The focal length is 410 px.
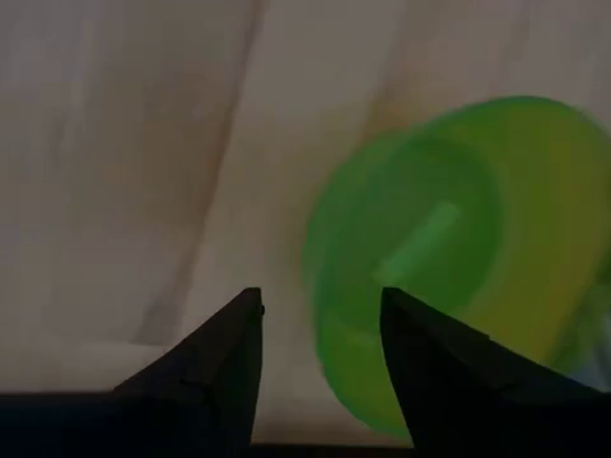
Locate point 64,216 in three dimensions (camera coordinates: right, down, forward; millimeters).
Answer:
(-80, -4, 132)

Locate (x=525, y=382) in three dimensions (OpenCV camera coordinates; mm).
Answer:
(32, 22, 60)

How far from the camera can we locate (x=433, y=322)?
0.082 m

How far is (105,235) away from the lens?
13.8 centimetres

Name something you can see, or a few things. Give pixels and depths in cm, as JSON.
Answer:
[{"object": "small lime green bowl", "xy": [476, 256], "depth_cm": 18.5}]

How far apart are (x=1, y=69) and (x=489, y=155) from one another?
0.562ft

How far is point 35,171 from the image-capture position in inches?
4.93

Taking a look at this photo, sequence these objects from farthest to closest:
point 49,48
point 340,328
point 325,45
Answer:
point 340,328 > point 325,45 > point 49,48

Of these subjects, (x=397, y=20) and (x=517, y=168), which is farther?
(x=517, y=168)

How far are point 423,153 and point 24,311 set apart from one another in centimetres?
15.5

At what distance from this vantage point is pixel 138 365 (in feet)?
0.511

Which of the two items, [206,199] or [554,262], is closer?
[206,199]

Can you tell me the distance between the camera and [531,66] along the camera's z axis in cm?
17.4

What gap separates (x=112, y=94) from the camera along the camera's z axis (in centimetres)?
12.6

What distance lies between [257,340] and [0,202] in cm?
9.7

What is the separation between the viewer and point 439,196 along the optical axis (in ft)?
0.556

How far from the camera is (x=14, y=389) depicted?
0.143 metres

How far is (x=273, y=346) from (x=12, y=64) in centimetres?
13.4
